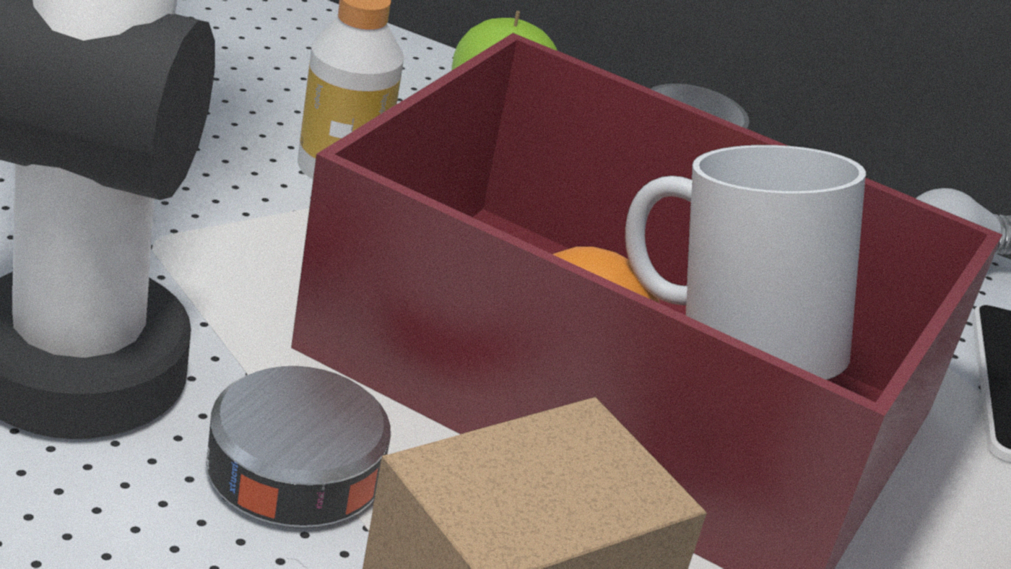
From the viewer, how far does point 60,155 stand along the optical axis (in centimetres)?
71.5

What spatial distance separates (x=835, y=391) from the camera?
72.2cm

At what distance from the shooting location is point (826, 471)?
29.16 inches

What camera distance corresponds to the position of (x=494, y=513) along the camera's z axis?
0.658 metres

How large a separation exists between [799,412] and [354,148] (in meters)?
0.260

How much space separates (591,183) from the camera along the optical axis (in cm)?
97.4

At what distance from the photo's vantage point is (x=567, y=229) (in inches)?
39.23

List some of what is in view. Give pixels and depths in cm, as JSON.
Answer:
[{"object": "can", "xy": [297, 445], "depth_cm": 75.9}, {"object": "mug", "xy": [766, 249], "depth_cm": 76.7}]

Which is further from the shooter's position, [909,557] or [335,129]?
[335,129]

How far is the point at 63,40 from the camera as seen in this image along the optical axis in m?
0.701

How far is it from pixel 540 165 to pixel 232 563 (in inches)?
13.63

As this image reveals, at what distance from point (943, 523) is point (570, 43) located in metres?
0.716

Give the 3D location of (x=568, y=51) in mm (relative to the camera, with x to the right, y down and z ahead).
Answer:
(56, -207, 1465)

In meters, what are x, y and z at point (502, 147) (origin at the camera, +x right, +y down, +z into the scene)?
(-0.002, -0.082, 0.995)

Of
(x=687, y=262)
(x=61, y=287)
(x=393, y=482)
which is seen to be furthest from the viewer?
(x=687, y=262)

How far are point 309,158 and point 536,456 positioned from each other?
38.2 cm

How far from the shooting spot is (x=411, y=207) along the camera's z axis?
0.795 meters
